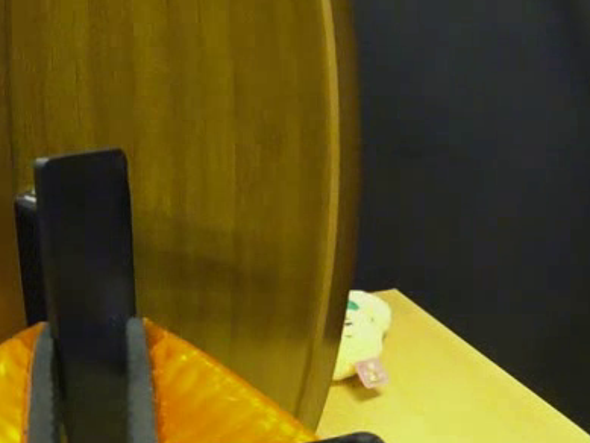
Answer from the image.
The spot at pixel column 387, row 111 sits 97 cm from the camera.
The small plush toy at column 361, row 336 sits 76 cm from the camera.
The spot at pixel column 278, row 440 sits 10 cm from the camera.
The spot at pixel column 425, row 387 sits 70 cm from the camera.
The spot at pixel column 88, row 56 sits 15 cm from the camera.
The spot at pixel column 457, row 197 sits 104 cm from the camera.
